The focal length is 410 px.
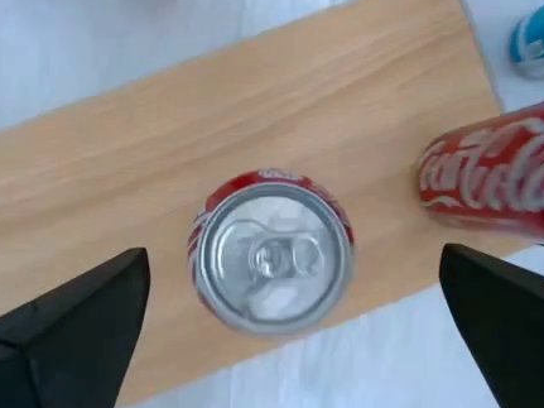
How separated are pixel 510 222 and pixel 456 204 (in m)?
0.04

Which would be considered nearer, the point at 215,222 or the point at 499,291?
the point at 499,291

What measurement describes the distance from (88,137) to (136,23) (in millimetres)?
107

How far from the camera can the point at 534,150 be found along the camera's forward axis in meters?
0.17

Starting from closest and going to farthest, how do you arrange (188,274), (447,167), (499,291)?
(499,291) → (447,167) → (188,274)

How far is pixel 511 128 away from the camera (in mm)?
194

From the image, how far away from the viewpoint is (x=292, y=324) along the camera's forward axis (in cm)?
14.5

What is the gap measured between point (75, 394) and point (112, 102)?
0.739 feet

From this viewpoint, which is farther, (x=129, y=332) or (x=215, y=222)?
(x=215, y=222)

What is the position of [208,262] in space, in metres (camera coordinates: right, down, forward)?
(-0.022, 0.020, 0.142)

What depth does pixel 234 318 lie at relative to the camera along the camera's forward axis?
0.14 meters

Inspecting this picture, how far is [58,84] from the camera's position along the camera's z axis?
0.30m

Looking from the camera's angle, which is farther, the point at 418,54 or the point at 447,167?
the point at 418,54

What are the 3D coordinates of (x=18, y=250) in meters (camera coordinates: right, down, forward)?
(-0.165, 0.030, 0.255)

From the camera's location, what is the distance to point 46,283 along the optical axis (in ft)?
0.84

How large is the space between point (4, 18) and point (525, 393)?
378 millimetres

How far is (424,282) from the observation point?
0.28 meters

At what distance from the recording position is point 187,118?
263 mm

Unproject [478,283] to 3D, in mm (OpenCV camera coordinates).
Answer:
(46, 18, 94)

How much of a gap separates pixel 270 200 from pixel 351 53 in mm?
168

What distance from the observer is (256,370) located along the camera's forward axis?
31.4 cm

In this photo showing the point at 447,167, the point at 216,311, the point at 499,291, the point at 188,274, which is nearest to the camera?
the point at 499,291

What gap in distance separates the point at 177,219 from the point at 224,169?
0.145 feet
